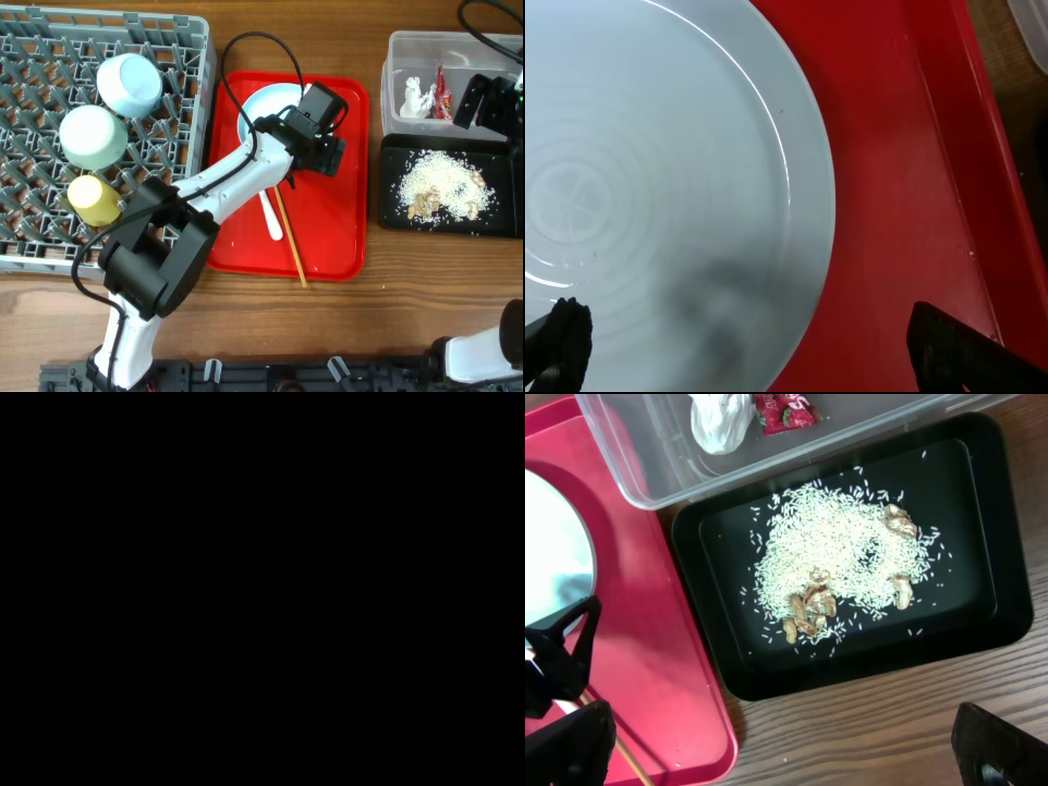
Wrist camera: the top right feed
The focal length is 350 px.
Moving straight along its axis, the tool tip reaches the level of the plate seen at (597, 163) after 0.052 m.
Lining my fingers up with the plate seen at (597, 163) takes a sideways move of 0.056 m to the left.
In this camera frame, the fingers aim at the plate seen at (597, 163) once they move up.
